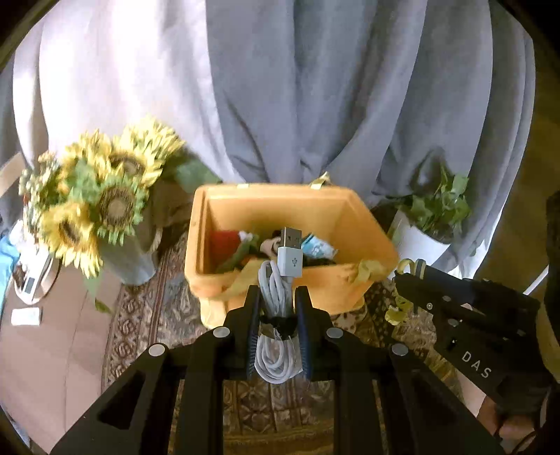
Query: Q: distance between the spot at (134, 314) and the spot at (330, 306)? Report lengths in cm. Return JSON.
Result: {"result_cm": 34.6}
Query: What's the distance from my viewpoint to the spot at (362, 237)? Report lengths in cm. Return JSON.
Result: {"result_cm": 35.5}
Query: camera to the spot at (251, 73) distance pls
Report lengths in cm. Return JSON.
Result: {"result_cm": 24.6}
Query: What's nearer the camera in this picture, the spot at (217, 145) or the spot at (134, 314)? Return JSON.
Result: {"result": "spot at (134, 314)"}
